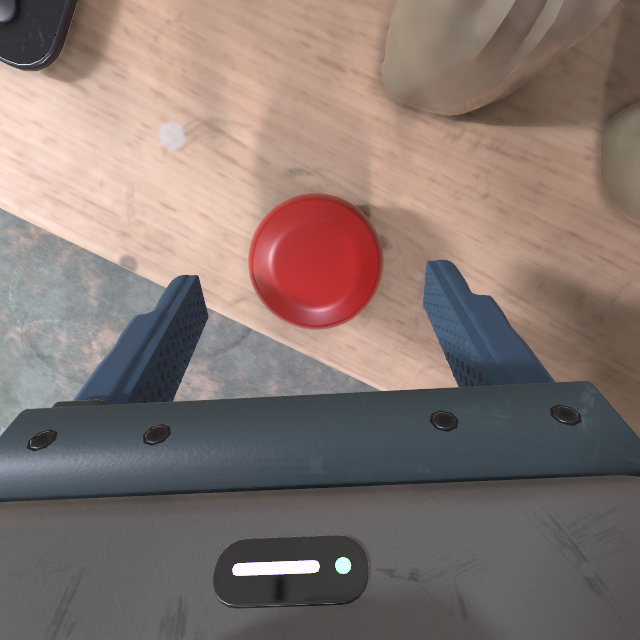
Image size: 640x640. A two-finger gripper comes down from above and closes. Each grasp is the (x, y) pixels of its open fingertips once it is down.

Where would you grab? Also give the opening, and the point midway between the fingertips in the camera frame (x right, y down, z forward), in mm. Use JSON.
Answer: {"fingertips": [[237, 234], [395, 286]], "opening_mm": 84, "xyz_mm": [-2, -30, 205]}

